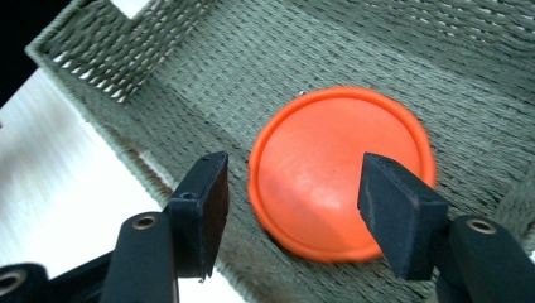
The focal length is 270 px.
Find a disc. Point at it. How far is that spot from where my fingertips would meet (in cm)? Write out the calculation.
Where the fingertips would meet: at (288, 172), depth ≈ 11.2 cm
Disc: at (341, 169), depth ≈ 22.4 cm
Ahead = object depth - fingertip depth = 22.4 - 11.2 = 11.2 cm
Right of the fingertips ≈ 5.2 cm
Down from the fingertips ≈ 0.6 cm
Straight-line distance = √(ahead² + right² + down²) = √(11.2² + 5.2² + 0.6²) = 12.4 cm
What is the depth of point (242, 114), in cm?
29.3
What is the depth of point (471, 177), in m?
0.210
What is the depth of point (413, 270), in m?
0.074
